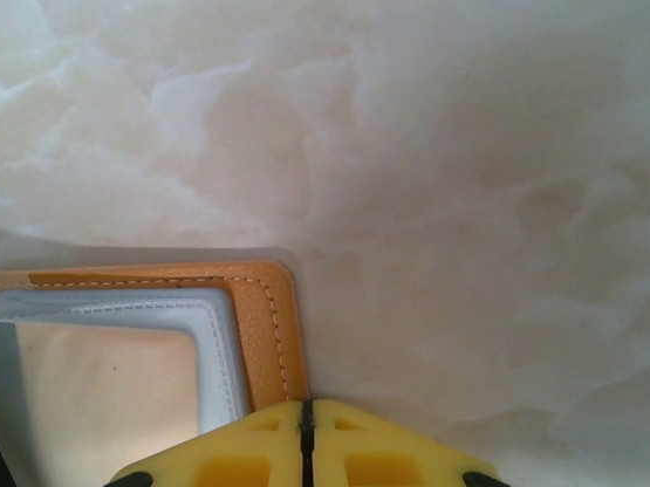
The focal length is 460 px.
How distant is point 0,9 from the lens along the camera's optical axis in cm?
8.6

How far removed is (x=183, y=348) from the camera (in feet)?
0.309

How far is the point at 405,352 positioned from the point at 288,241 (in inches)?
1.17

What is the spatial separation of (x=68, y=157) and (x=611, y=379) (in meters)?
0.109

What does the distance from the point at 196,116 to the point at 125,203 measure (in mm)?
24

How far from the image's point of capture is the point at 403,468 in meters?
0.070

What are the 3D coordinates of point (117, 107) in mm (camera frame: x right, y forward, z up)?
(-39, 86, 26)

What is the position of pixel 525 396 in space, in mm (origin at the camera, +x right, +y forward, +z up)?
(35, 82, -27)

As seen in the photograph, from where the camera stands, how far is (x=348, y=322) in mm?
86

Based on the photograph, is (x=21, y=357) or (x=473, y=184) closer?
(x=473, y=184)

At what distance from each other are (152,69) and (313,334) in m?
0.057

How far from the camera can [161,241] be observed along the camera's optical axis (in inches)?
3.62

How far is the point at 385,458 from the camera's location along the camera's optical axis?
7.0 centimetres

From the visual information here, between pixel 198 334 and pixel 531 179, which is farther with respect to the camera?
pixel 198 334

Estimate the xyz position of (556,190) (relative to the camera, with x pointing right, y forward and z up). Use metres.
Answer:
(0.035, 0.071, 0.008)

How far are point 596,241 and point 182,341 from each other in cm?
7.7

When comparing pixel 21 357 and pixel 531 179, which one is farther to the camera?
pixel 21 357

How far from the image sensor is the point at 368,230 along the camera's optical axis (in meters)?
0.080

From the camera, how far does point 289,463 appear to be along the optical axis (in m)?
0.065

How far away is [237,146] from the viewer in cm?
8.2

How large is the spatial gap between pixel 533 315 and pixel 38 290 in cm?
10.2
